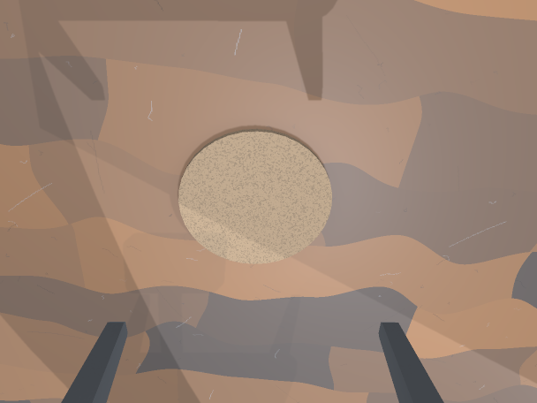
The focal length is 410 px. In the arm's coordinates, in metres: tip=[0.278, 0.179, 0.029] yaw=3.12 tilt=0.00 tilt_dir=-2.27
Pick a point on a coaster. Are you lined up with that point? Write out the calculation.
Coaster: pixel (255, 196)
Spot straight below the gripper: (253, 191)
Error right in the image ~ 0.002 m
Error up in the image ~ -0.004 m
Image right, in the arm's axes = (cos(yaw), sin(yaw)) = (cos(3.12), sin(3.12)) = (-1.000, 0.022)
Image up, in the arm's axes = (-sin(yaw), cos(yaw)) = (-0.022, -1.000)
Move = error right * image right + error up * image up = 0.002 * (-1.000, 0.022) + (-0.004) * (-0.022, -1.000) = (-0.002, 0.004) m
New position = tip + move = (0.278, 0.179) + (-0.002, 0.004) = (0.276, 0.183) m
Length of the move = sqrt((-0.002)**2 + 0.004**2) = 0.004 m
Lined up (within 0.02 m)? 0.004 < 0.02, so yes
